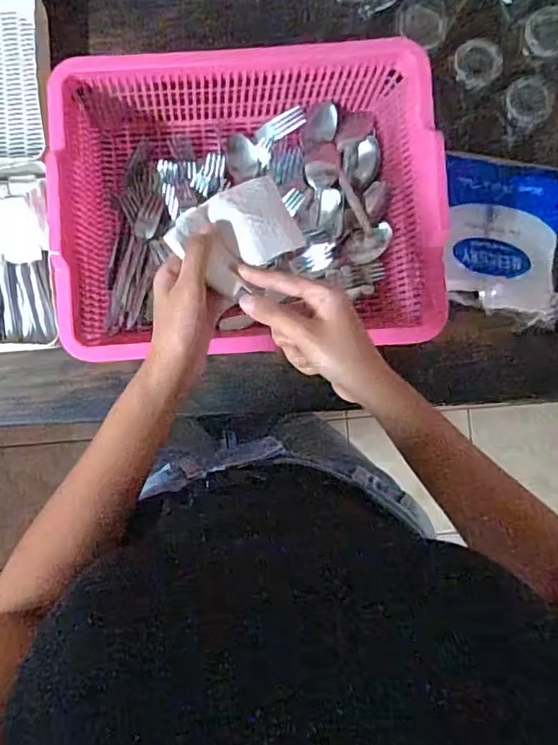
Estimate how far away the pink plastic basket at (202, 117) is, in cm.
60.3
